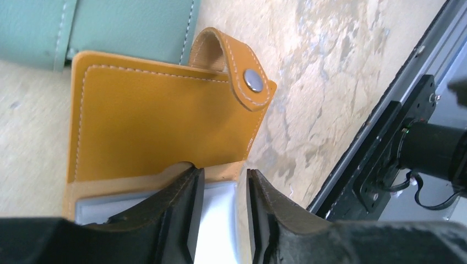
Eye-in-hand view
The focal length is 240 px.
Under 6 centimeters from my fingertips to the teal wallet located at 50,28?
no
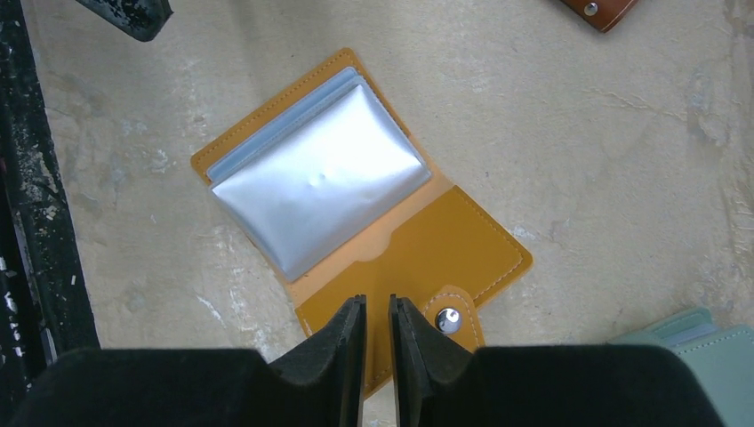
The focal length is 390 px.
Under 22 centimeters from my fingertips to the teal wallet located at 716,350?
yes
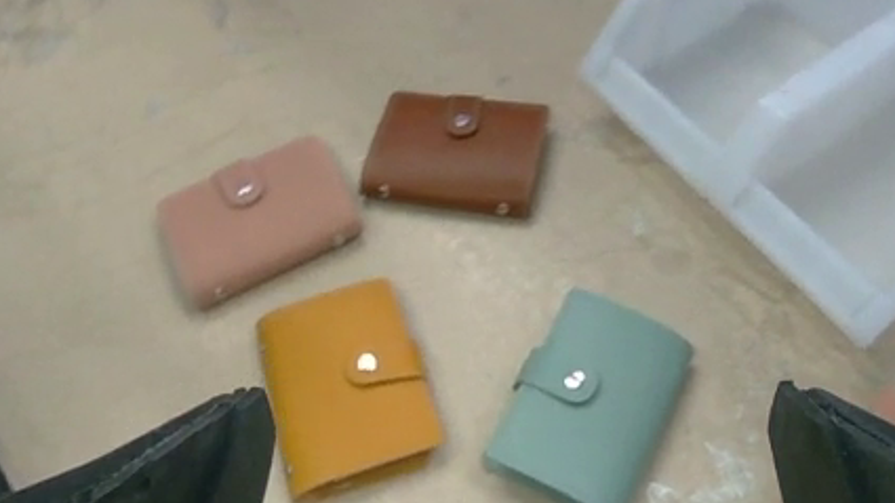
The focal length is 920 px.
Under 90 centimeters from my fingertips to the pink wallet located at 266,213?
yes
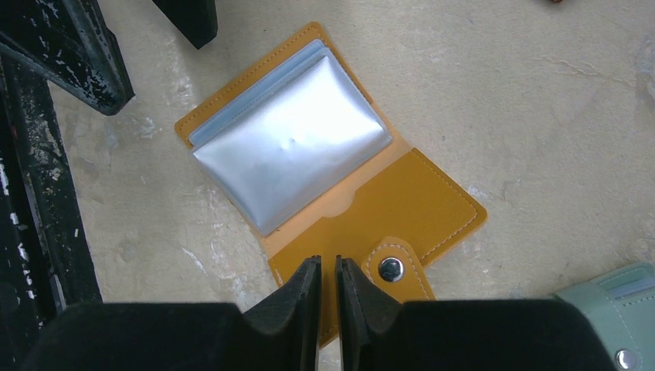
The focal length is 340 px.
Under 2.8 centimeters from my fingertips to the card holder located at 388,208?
no
